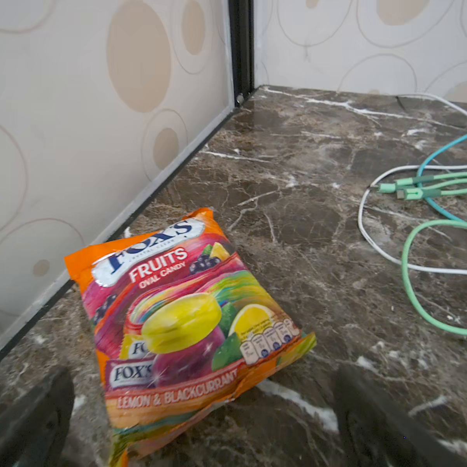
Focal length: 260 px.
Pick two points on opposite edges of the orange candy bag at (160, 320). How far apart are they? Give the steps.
Real size ≈ 15.0 cm
Endpoints: (109, 241), (217, 407)
Size in the image = √((217 - 109)² + (407 - 241)²) = 198 px
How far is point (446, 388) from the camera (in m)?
0.150
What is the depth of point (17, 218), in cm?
24.8
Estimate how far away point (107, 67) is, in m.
0.278
